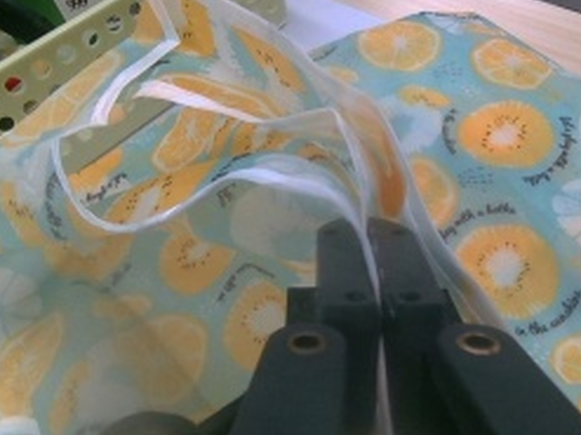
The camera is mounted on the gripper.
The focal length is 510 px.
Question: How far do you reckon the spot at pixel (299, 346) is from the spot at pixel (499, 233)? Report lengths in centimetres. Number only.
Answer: 18.9

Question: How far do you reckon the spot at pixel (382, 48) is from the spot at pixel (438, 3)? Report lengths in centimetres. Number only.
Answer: 9.6

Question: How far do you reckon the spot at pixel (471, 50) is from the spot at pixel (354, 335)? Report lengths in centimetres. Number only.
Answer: 27.4

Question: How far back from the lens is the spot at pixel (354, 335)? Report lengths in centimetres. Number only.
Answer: 7.8

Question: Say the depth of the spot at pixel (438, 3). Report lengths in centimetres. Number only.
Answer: 37.8

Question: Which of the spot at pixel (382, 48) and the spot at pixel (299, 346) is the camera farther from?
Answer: spot at pixel (382, 48)

